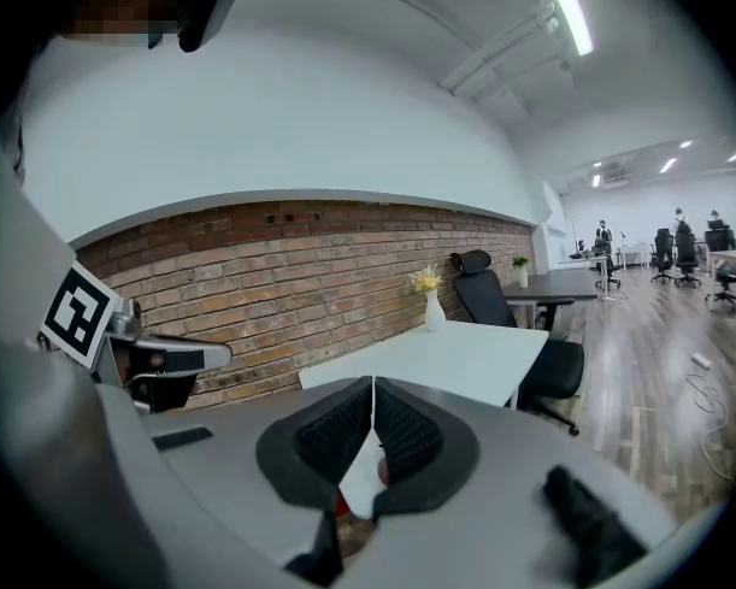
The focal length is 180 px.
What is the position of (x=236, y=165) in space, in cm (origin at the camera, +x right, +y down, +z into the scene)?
(-46.2, -44.5, 47.1)

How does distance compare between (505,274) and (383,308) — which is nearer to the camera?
(383,308)

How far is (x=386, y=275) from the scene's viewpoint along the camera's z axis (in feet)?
2.92

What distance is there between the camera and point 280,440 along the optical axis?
0.05m

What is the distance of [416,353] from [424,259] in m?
0.57

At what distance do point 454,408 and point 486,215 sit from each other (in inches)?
67.37

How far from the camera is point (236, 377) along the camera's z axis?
58.5cm

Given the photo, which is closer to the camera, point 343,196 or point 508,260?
point 343,196

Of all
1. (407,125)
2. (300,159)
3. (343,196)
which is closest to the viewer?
(300,159)

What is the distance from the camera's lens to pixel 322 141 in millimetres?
605

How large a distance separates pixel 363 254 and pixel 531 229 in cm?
290.1

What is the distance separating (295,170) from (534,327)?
9.741 ft

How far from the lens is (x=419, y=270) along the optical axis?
3.249 feet

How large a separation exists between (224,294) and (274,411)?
71.1 cm

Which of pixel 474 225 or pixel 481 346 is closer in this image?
pixel 481 346

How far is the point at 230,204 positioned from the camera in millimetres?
538

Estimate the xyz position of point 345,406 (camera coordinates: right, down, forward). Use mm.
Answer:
(-11, 55, 81)

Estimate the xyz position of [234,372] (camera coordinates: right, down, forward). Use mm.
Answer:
(-514, 303, 582)

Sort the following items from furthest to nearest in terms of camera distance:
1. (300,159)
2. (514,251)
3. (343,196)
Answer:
1. (514,251)
2. (343,196)
3. (300,159)

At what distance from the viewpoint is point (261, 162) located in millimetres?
509

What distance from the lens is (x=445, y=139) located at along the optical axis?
3.202 feet

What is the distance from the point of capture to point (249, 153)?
1.599 ft

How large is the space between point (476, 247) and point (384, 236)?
86.9 centimetres
